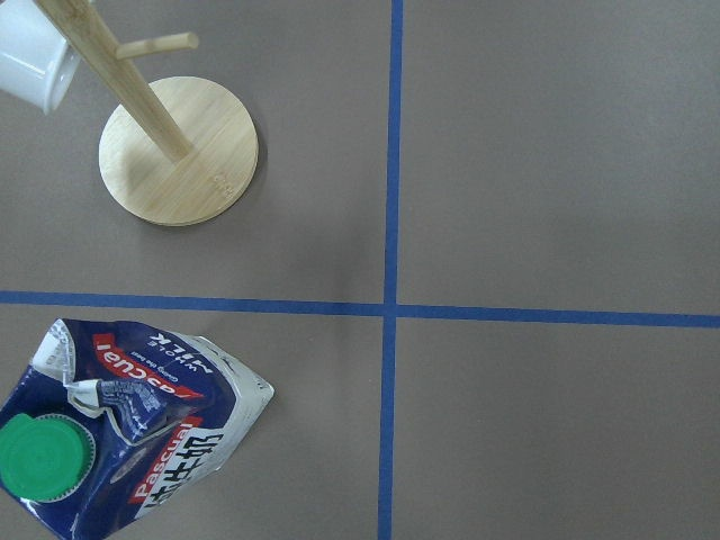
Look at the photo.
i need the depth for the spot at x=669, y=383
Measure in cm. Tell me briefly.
Around 40.1 cm.
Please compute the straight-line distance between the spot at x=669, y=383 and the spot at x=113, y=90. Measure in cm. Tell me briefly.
The distance is about 44.3 cm.
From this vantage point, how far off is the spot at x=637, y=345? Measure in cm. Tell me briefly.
Approximately 40.6 cm.
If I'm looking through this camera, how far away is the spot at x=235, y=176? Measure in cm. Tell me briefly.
41.9 cm.
